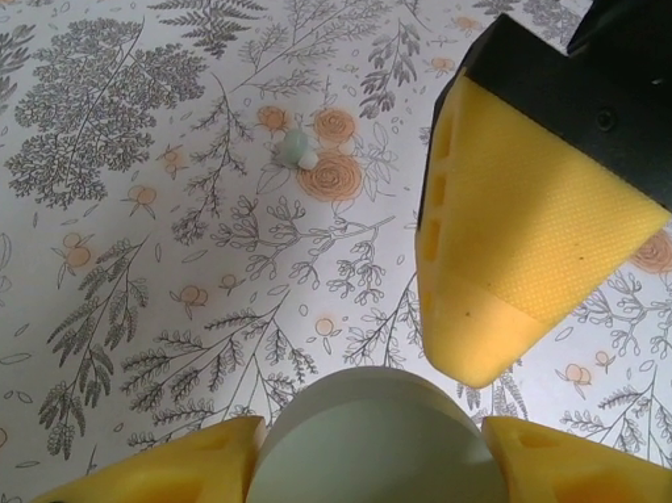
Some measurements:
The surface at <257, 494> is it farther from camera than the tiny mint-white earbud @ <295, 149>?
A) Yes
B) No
B)

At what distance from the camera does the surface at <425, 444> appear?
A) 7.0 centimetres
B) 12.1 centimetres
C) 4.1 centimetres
A)

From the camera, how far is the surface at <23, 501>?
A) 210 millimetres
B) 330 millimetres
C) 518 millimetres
A)

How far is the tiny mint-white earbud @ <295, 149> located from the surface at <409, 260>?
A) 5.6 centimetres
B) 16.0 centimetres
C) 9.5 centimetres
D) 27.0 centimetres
C)

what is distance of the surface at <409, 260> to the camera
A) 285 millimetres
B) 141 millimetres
A)

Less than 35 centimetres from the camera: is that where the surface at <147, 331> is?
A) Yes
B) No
A)

